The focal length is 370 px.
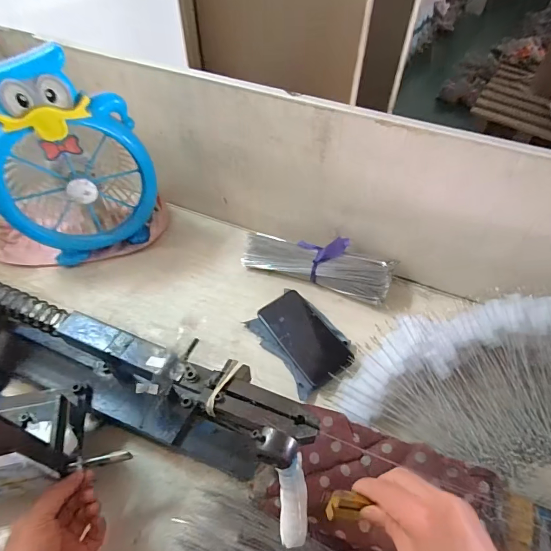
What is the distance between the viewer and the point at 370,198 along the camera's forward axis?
1.955 feet

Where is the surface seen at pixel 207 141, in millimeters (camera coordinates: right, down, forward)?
(-111, -225, 647)

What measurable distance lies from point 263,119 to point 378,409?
1.480 ft

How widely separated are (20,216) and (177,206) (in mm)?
257

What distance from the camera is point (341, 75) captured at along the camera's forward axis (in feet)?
4.055

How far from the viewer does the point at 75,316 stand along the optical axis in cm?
42.1

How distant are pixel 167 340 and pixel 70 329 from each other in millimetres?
197

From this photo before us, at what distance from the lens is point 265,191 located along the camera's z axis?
66.8cm

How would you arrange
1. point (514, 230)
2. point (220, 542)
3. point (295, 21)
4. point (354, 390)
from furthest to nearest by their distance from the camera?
point (295, 21)
point (514, 230)
point (354, 390)
point (220, 542)

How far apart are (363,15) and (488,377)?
1.084 m

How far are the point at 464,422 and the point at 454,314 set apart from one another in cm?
15.5

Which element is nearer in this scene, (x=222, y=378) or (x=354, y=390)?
(x=222, y=378)

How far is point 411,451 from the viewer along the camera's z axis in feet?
1.300

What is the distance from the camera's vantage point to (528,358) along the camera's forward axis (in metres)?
0.498

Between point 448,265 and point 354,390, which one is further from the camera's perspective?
point 448,265

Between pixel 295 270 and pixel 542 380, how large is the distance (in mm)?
412

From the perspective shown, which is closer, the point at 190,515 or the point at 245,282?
the point at 190,515

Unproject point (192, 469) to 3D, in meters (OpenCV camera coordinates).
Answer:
(-0.103, 0.244, 0.455)

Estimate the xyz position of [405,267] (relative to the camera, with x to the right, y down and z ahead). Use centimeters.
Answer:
(23.9, -1.3, 65.3)

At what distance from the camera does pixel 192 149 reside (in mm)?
671

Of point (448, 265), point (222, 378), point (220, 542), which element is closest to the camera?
point (222, 378)

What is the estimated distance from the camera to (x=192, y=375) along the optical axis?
1.217ft

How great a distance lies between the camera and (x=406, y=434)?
0.462 meters
